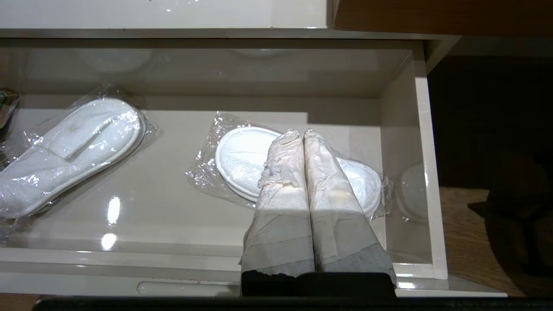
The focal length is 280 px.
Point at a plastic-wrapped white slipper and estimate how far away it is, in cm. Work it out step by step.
Pixel: (98, 133)
Edge pixels: (49, 130), (80, 181)
Apparent size = √((80 - 49)² + (181 - 130)²) = 60 px
Actual size ≈ 9.8 cm
Distance from the camera = focal length × actual size / apparent size = 280 × 9.8 / 60 = 45.7 cm
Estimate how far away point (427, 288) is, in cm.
26.6
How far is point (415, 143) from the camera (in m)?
0.367
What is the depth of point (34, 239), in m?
0.469
